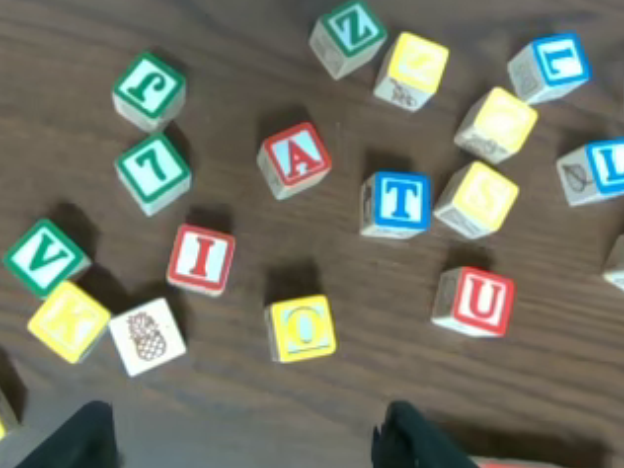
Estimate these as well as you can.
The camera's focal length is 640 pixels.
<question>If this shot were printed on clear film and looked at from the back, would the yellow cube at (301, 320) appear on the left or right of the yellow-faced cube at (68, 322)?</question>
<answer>Left</answer>
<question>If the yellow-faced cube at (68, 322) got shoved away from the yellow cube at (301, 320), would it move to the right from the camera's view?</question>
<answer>No</answer>
